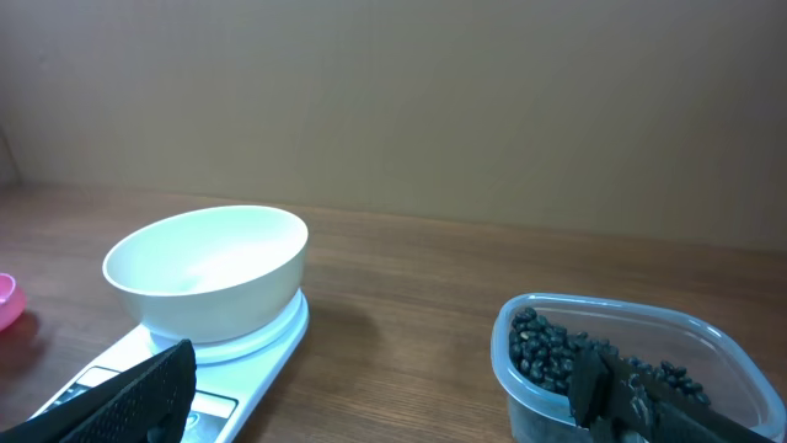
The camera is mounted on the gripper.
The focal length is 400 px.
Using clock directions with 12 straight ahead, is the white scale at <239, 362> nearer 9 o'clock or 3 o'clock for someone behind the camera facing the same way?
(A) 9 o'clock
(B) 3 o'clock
A
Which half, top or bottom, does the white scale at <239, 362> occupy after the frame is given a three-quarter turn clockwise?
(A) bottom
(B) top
A
